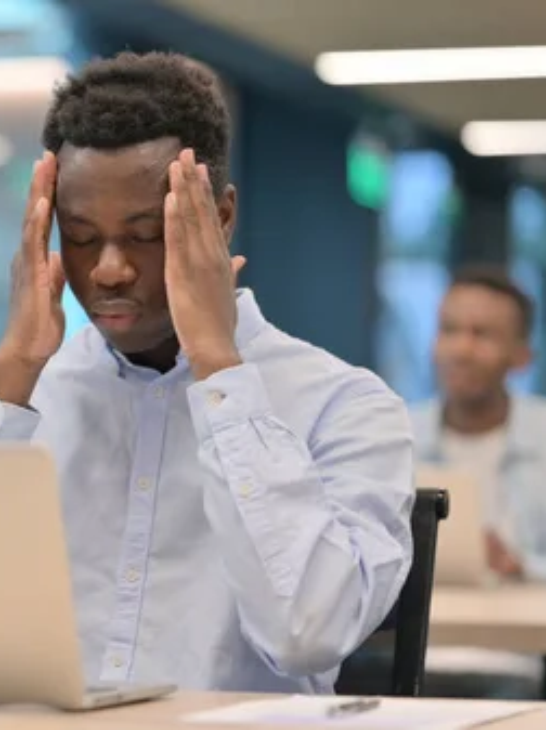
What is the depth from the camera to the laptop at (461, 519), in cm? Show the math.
Opposite edges: (445, 466), (464, 586)
True size across the view ≈ 23.4 cm
Size in the image = √((464 − 445)² + (586 − 466)²) = 121 px
Focal length ≈ 2190 px
Depth = focal length × true size / size in the image = 2190 × 23.4 / 121 = 423.5 cm
